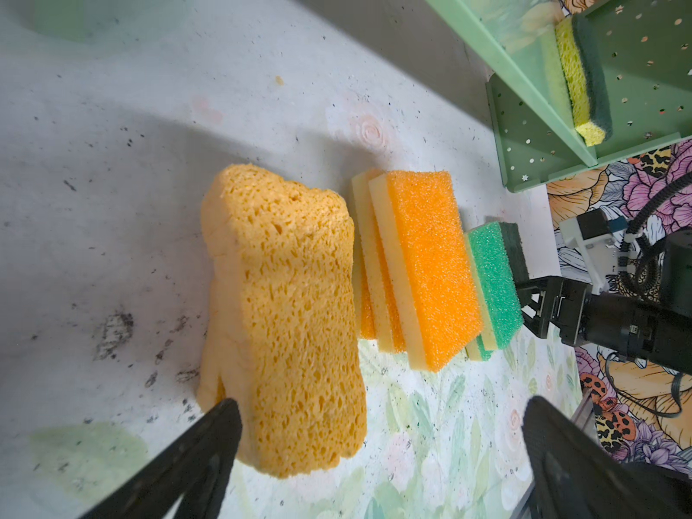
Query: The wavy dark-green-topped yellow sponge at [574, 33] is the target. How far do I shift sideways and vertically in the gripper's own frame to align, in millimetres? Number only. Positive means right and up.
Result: (+194, +138)
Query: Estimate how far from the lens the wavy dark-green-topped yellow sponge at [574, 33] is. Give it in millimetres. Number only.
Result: 289
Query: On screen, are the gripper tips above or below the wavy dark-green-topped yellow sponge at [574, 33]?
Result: below
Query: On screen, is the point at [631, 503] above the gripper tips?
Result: no
